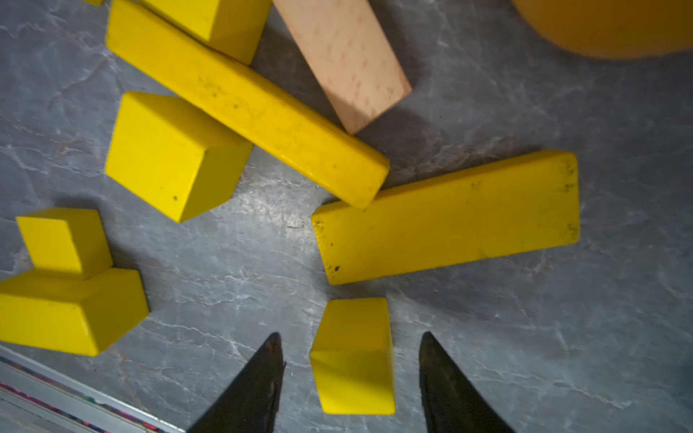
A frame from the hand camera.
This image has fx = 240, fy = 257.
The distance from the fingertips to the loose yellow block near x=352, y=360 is 0.5 centimeters.
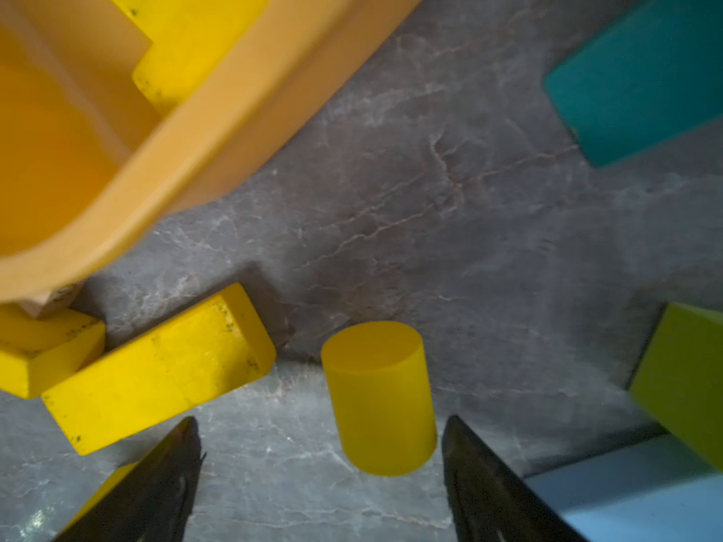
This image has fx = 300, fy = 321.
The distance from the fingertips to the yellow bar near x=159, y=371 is 5.8 centimeters.
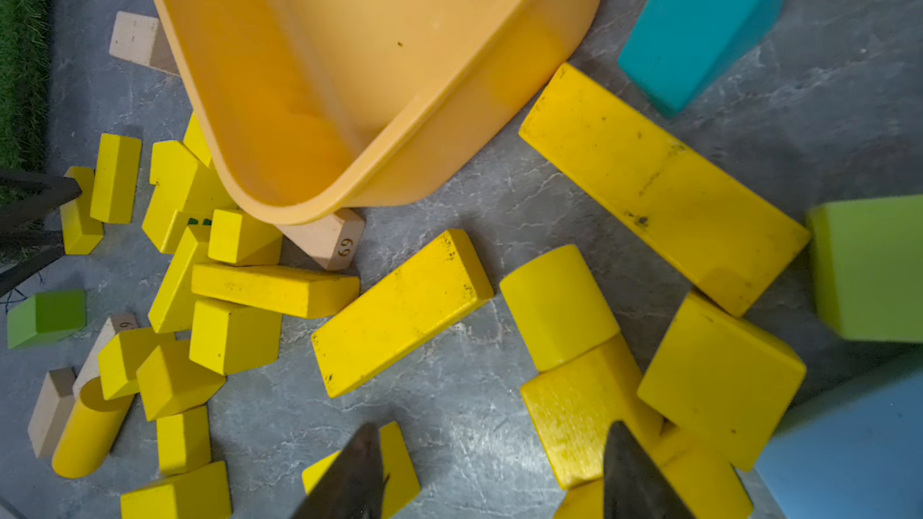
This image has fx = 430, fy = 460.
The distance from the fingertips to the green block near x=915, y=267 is 10.1 centimeters.
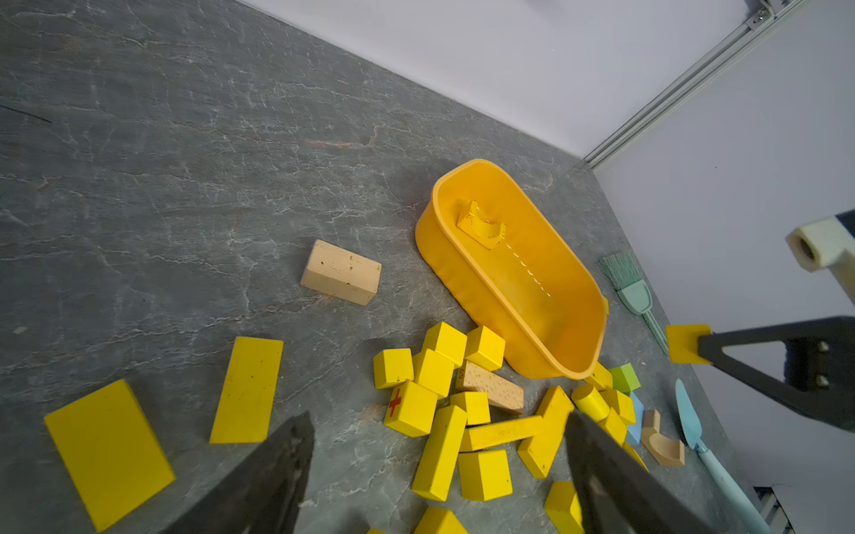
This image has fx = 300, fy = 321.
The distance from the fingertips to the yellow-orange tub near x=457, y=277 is 21.7 centimeters.
